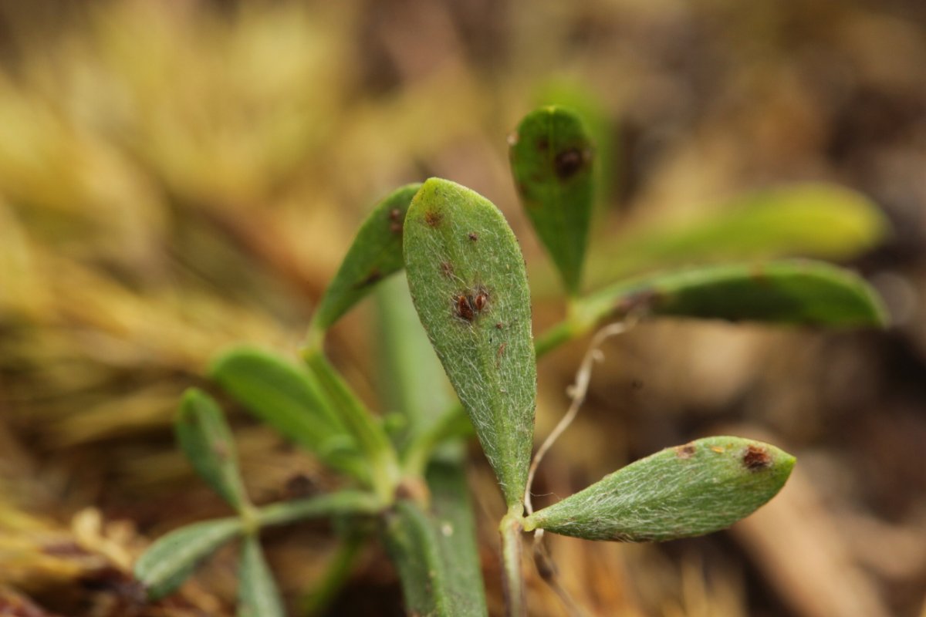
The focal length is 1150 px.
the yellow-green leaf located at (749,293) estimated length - 0.4 inches
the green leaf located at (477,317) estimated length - 0.4 inches
